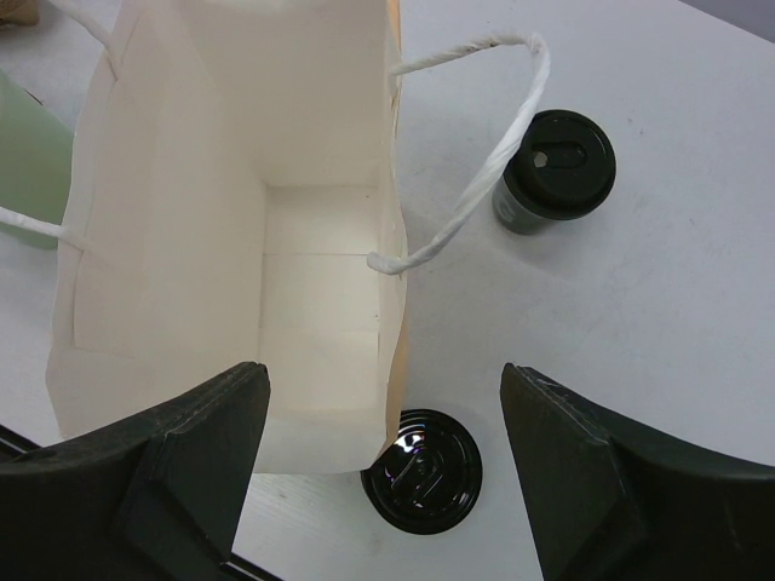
Is the flat black lid less than 33 cm away from the gripper tips or not? Answer: Yes.
How much does the wrist need to advance for the fingertips to be even with the open paper bag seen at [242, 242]? Answer: 18.4 cm.
The open paper bag on the left side of the tool? Answer: Yes.
Is the takeout coffee right of the gripper or left of it? Answer: Right.
